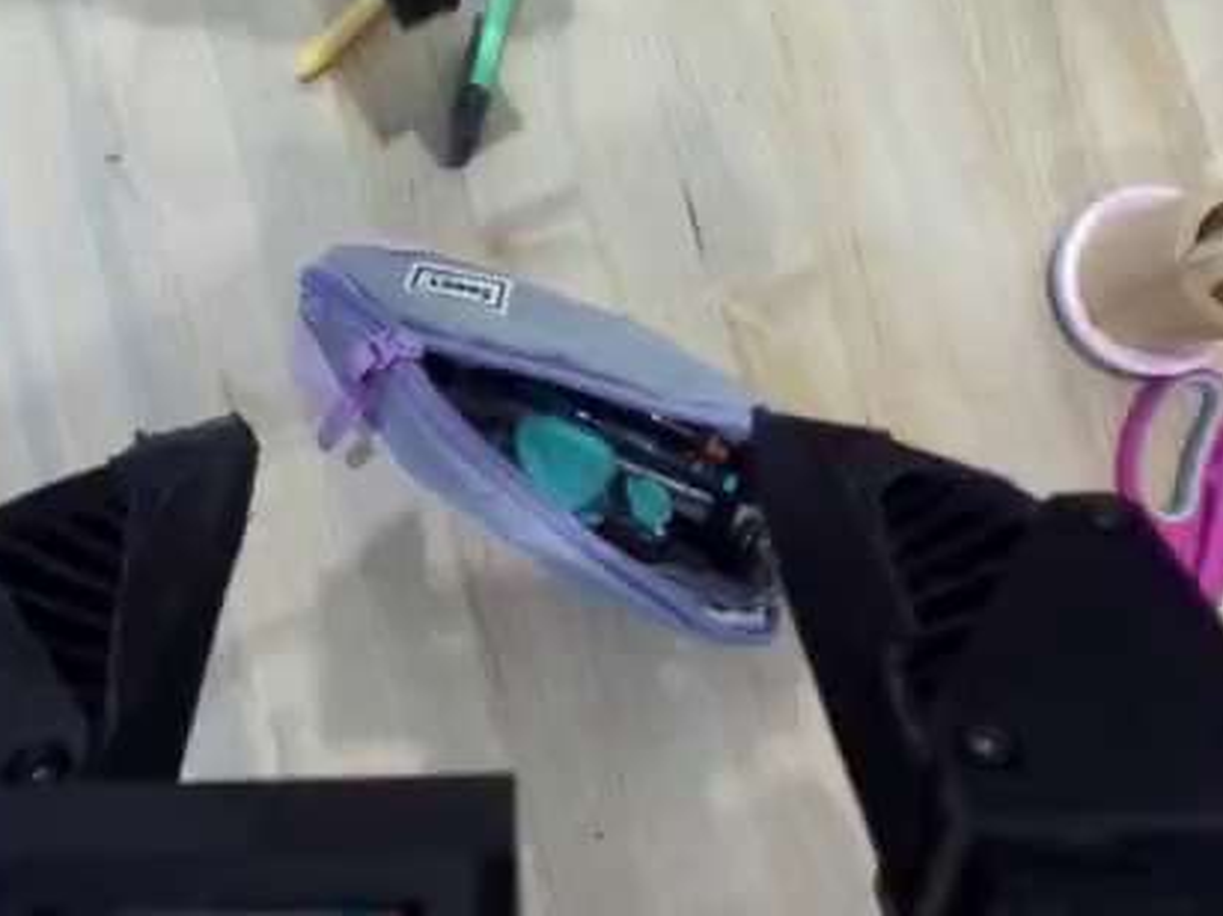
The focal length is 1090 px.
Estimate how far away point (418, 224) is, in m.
0.467
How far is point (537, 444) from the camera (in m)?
0.423
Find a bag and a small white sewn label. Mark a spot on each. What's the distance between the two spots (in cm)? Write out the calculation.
Bag: at (534, 405), depth ~ 42.0 cm
Small white sewn label: at (480, 289), depth ~ 39.6 cm
Gap in the image plane ~ 4.8 cm
Depth gap = 42.0 - 39.6 = 2.4 cm
Total distance = sqrt(gap in the image plane**2 + depth gap**2) = sqrt(4.8**2 + 2.4**2) = 5.4 cm
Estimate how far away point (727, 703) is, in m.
0.452
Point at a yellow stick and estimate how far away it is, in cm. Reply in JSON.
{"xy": [328, 43], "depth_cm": 46.5}
